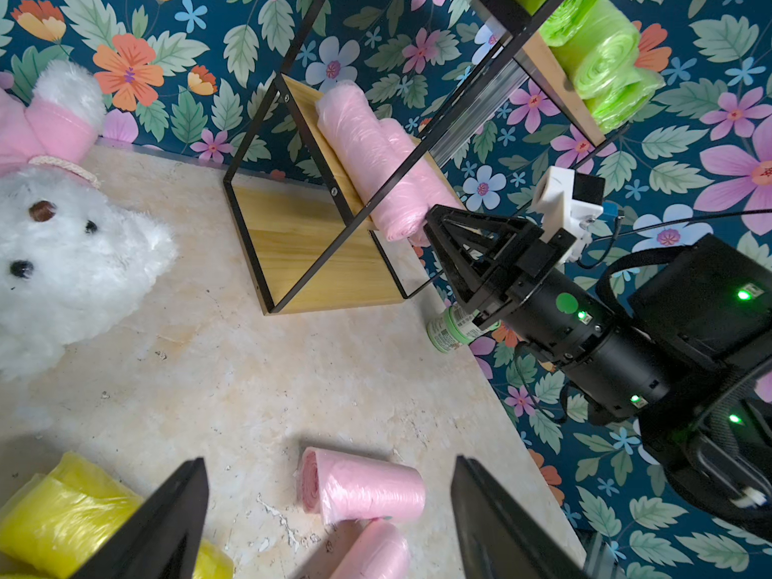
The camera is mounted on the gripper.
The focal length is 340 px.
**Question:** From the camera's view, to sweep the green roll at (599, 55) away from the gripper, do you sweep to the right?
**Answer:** yes

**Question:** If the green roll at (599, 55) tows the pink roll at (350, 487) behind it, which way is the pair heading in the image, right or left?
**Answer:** right

